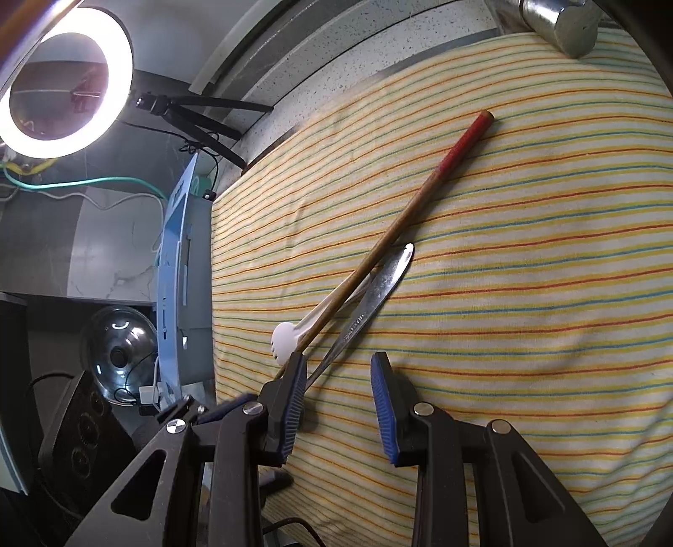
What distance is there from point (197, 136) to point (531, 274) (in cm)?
40.9

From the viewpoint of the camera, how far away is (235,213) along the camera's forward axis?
272 millimetres

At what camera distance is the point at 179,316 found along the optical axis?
26.7cm

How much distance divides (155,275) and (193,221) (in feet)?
1.324

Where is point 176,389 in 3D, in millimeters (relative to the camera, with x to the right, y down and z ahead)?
(-211, 125, 274)

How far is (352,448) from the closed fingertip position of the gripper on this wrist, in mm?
62

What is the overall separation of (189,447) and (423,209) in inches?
5.47

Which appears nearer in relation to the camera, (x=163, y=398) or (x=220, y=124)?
(x=220, y=124)

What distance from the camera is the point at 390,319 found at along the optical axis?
0.131 meters

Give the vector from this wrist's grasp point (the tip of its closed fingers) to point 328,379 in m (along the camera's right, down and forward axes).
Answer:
(-0.007, 0.018, 0.029)

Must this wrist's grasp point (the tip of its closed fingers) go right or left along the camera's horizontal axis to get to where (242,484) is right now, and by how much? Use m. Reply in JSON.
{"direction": "left", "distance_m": 0.024}

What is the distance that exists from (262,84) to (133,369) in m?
0.777

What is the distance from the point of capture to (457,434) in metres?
0.063

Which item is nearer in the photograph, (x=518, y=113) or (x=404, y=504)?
(x=518, y=113)

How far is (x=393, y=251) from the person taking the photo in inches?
5.12

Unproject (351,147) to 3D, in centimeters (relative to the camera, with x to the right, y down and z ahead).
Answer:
(0.9, -10.0, 15.8)

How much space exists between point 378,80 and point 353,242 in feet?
0.590

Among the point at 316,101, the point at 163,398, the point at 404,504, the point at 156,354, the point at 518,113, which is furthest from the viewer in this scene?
the point at 156,354

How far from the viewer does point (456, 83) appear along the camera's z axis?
10.4 cm

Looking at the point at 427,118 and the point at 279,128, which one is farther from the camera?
the point at 279,128

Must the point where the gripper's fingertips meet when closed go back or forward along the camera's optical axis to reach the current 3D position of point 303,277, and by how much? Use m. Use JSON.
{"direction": "forward", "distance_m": 0.052}

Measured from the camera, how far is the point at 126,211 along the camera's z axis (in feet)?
1.635

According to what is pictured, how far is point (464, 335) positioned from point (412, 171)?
0.088 m

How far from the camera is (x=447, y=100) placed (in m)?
0.109

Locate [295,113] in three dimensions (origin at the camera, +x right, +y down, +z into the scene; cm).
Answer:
(-5.5, -23.6, 27.9)

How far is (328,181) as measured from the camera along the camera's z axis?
17.0cm

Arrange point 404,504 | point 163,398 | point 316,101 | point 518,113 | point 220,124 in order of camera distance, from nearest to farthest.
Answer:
point 518,113
point 404,504
point 316,101
point 220,124
point 163,398
